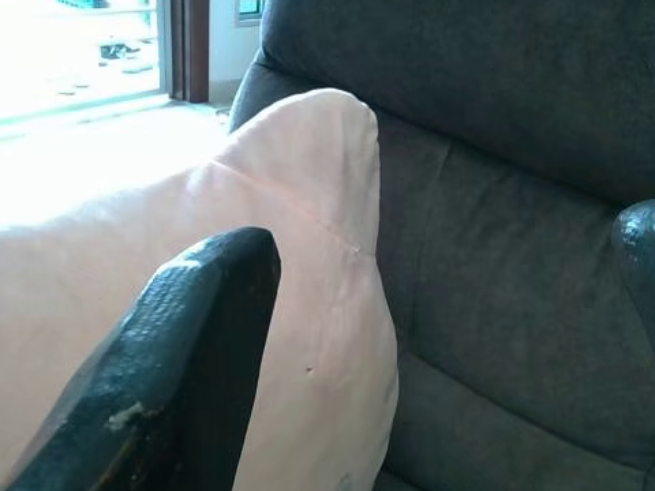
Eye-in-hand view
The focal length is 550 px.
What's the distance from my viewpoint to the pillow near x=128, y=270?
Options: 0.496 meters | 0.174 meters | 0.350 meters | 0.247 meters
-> 0.247 meters
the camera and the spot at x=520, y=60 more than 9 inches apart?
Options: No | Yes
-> Yes
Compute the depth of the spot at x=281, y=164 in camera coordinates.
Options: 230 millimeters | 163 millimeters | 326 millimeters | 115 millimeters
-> 326 millimeters
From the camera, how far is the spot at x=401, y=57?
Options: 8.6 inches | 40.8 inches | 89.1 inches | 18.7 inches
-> 18.7 inches
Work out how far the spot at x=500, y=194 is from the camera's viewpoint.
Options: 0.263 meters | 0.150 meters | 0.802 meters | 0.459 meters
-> 0.459 meters
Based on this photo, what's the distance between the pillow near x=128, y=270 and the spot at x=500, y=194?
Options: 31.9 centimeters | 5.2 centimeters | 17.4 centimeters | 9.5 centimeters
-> 31.9 centimeters
